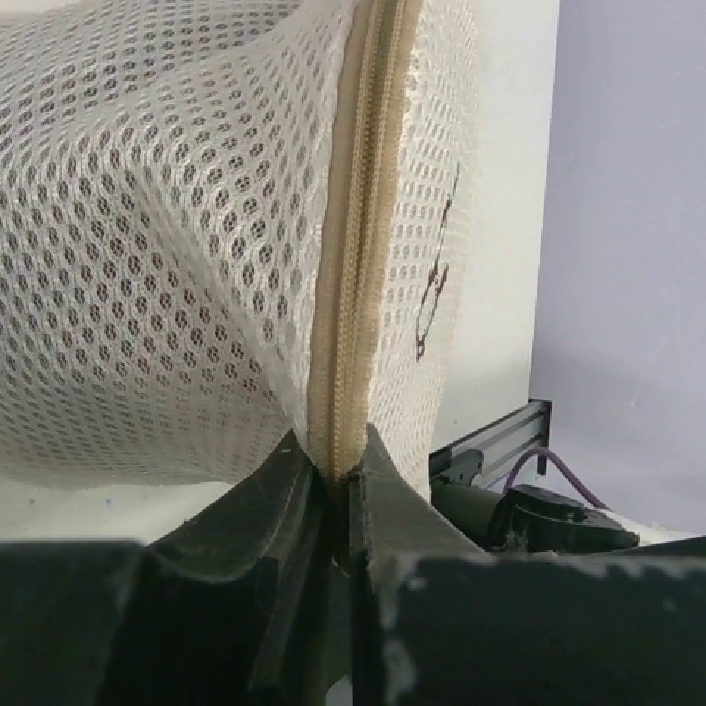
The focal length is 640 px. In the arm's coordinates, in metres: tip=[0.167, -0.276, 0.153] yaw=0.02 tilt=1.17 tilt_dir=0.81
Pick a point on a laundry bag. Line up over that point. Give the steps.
Laundry bag: at (155, 180)
Where the gripper would land: (5, 372)
Gap right in the picture ≈ -0.035 m, after correcting for the viewing angle (in raw pixels, the point is right of the landing spot)
Gap up in the picture ≈ 0.056 m
Picture right, in the arm's axes = (cos(yaw), sin(yaw)) = (cos(0.02), sin(0.02)) = (1.000, 0.020)
Picture up, in the arm's axes = (-sin(yaw), cos(yaw)) = (-0.020, 1.000)
Move = gap right * picture right + gap up * picture up = -0.035 * (1.000, 0.020) + 0.056 * (-0.020, 1.000) = (-0.036, 0.055) m
Target = tip + move = (0.167, -0.276) + (-0.036, 0.055) = (0.131, -0.221) m
Distance to move = sqrt((-0.036)^2 + 0.055^2) = 0.066 m
Already lined up (within 0.02 m)? 0.066 >= 0.02, so no
